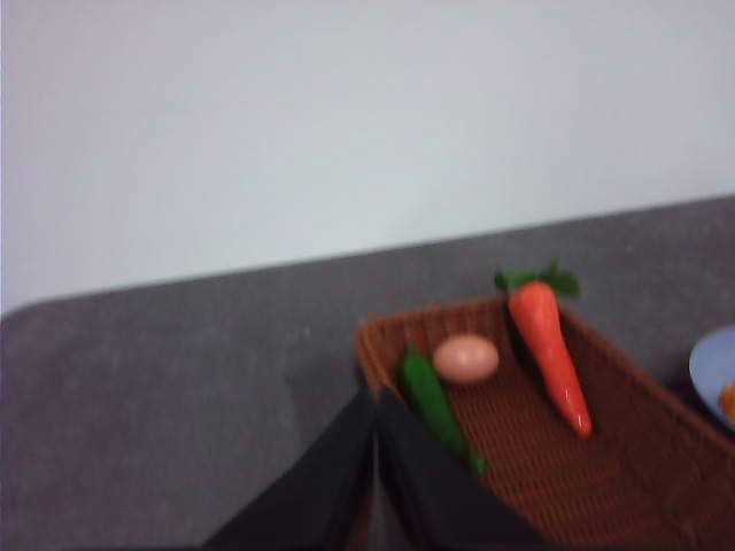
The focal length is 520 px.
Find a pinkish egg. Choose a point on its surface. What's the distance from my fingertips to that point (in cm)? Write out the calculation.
Where the fingertips would meet: at (380, 401), depth ≈ 12.3 cm
Pinkish egg: at (465, 358), depth ≈ 45.6 cm
Ahead = object depth − fingertip depth = 45.6 − 12.3 = 33.3 cm
Right of the fingertips ≈ 7.7 cm
Down from the fingertips ≈ 4.3 cm
Straight-line distance = √(ahead² + right² + down²) = √(33.3² + 7.7² + 4.3²) = 34.4 cm
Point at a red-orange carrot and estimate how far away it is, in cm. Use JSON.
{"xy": [549, 351], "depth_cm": 44.4}
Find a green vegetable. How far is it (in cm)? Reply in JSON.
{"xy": [433, 403], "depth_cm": 41.0}
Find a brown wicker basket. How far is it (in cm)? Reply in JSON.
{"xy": [620, 459], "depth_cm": 38.2}
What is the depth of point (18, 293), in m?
0.717
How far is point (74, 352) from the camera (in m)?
0.600
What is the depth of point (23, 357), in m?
0.599
